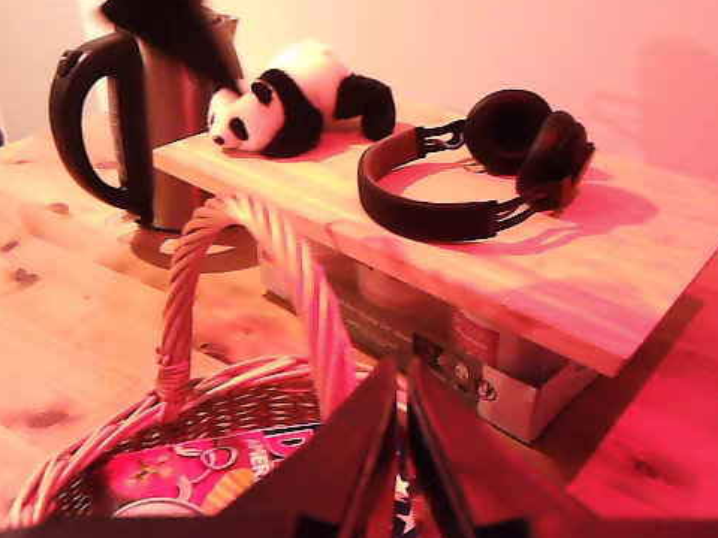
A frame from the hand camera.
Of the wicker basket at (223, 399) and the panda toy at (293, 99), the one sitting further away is the panda toy.
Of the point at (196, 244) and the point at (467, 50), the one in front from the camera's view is the point at (196, 244).
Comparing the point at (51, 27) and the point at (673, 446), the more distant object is the point at (51, 27).
